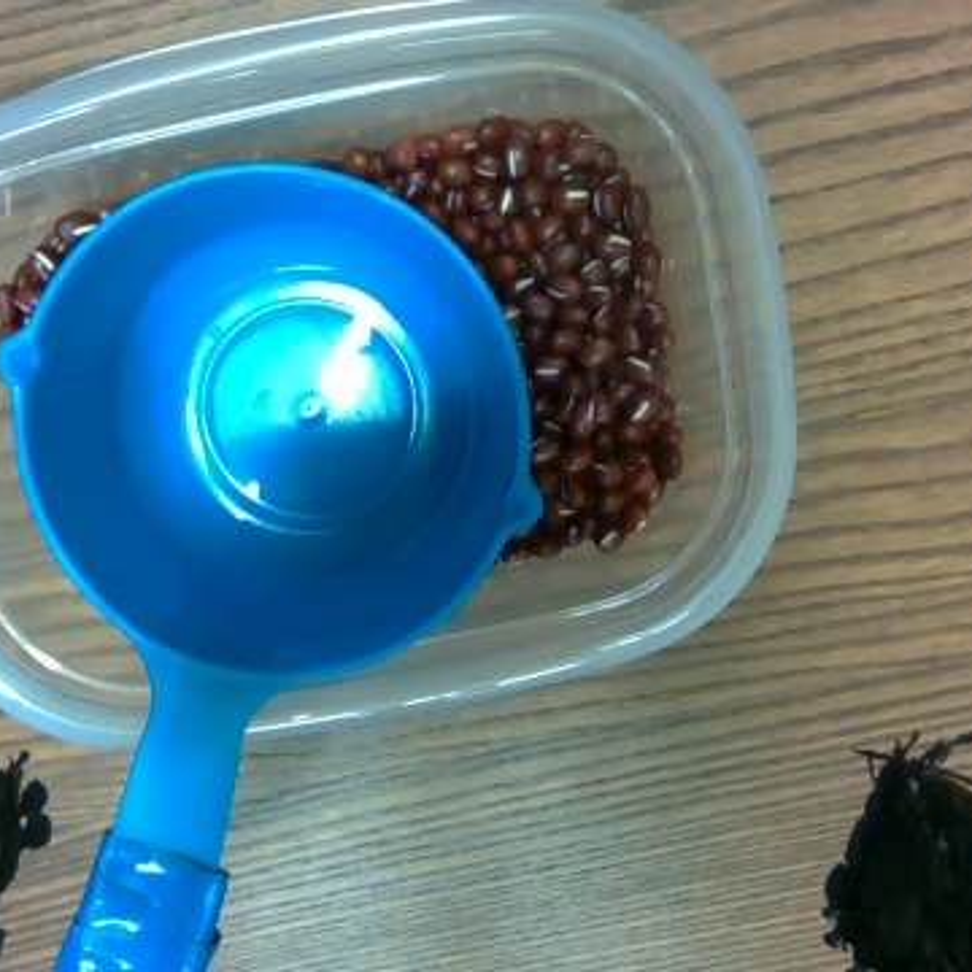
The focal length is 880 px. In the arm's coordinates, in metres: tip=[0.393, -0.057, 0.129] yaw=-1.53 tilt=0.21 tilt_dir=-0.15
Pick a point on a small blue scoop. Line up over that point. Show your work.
Small blue scoop: pixel (263, 365)
Going straight down, the gripper lands at: (431, 612)
Offset right in the picture ~ -0.035 m
Offset up in the picture ~ 0.037 m
Picture right, in the arm's axes = (cos(yaw), sin(yaw)) = (cos(-1.53), sin(-1.53)) = (0.041, -0.999)
Picture up, in the arm's axes = (-sin(yaw), cos(yaw)) = (0.999, 0.041)
Move = offset right * picture right + offset up * picture up = -0.035 * (0.041, -0.999) + 0.037 * (0.999, 0.041) = (0.036, 0.036) m
Goal = tip + move = (0.393, -0.057) + (0.036, 0.036) = (0.429, -0.021) m
Length of the move = sqrt(0.036**2 + 0.036**2) = 0.051 m
Lined up already (within 0.02 m)? 0.051 >= 0.02, so no
